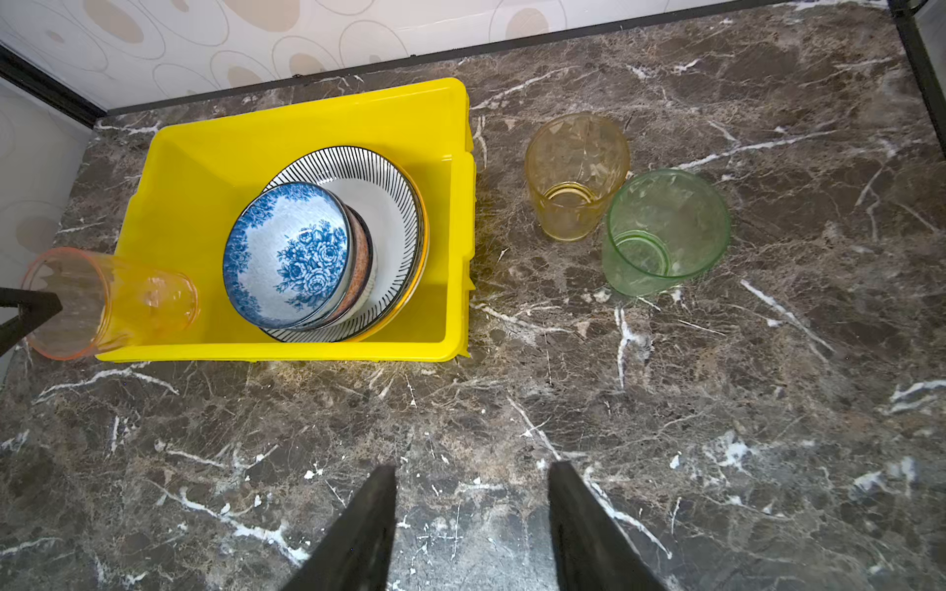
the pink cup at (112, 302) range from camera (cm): 26.4
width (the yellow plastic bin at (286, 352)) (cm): 24.3
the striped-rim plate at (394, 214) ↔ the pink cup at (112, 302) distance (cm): 23.8
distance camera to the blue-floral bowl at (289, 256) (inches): 12.4
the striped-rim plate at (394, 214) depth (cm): 35.1
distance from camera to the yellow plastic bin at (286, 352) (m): 0.273
